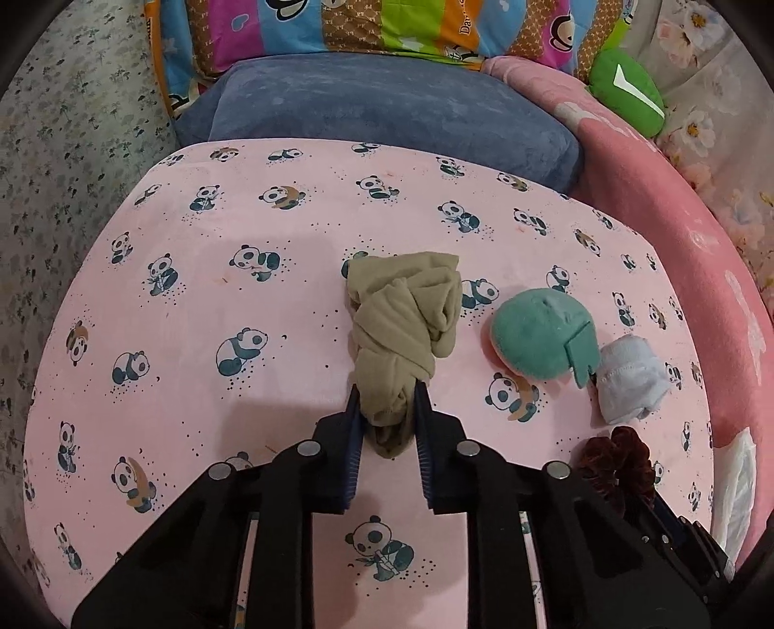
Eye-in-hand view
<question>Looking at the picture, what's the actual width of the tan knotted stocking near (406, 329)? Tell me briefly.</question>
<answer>For the tan knotted stocking near (406, 329), the width is 0.045 metres.</answer>
